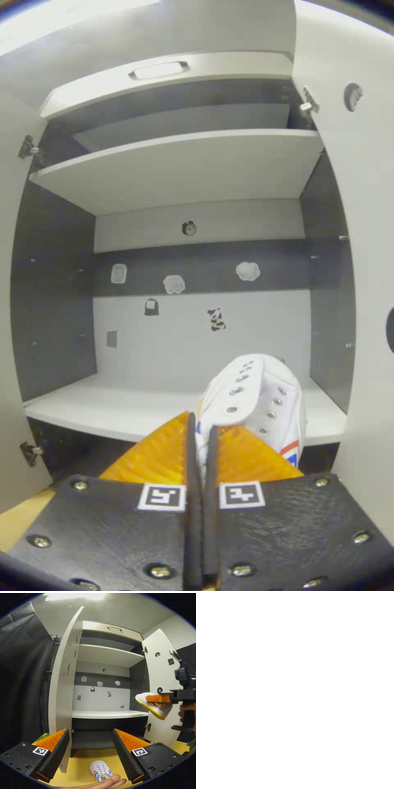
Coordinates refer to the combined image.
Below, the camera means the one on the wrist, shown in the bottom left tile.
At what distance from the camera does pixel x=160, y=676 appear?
Roughly 37.1 centimetres

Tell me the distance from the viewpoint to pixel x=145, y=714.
Roughly 42.0 centimetres

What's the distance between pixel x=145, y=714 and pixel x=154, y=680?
Roughly 22.2 centimetres

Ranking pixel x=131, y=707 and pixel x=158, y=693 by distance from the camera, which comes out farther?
Pixel x=131, y=707

